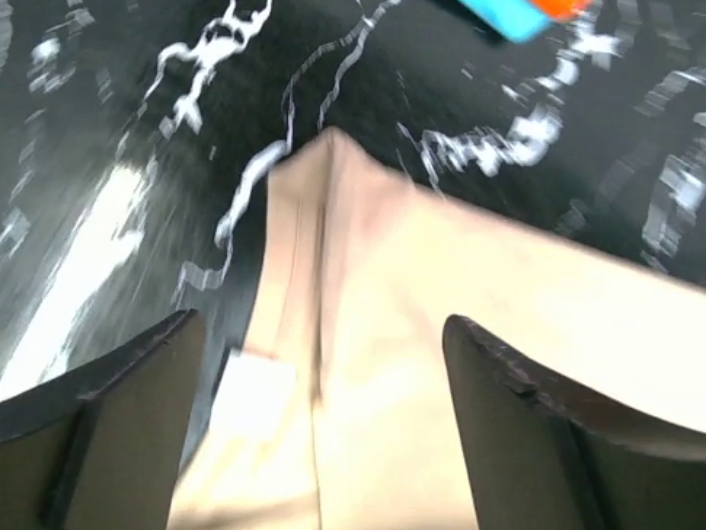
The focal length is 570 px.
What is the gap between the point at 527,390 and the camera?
9.7 cm

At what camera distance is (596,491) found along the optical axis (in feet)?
0.224

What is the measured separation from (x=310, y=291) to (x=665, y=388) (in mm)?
195

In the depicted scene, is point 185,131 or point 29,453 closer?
point 29,453

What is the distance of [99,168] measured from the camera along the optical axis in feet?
0.737

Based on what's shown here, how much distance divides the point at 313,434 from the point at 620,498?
214mm

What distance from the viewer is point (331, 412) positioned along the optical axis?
0.264m

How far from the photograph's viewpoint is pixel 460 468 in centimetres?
28.2

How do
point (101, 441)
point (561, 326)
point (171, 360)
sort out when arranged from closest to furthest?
point (101, 441), point (171, 360), point (561, 326)

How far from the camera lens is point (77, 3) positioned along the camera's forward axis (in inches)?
8.33

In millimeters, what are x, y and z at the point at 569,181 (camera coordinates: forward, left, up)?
(270, -102, 40)

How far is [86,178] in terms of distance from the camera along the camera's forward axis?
22.4 cm

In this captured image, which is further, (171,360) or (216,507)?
(216,507)

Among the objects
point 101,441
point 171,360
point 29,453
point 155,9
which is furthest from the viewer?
point 155,9

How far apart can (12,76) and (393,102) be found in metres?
0.153

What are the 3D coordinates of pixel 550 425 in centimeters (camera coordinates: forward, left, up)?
(8.3, -2.8, -2.3)

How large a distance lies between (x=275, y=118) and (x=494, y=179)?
10.3 centimetres

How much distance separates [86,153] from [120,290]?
0.058m

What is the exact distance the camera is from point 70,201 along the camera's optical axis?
0.225m

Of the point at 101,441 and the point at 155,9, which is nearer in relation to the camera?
the point at 101,441

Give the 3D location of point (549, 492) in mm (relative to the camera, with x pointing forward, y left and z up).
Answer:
(82, -28, -33)

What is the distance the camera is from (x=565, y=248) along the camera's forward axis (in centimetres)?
27.5

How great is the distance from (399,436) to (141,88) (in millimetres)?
192
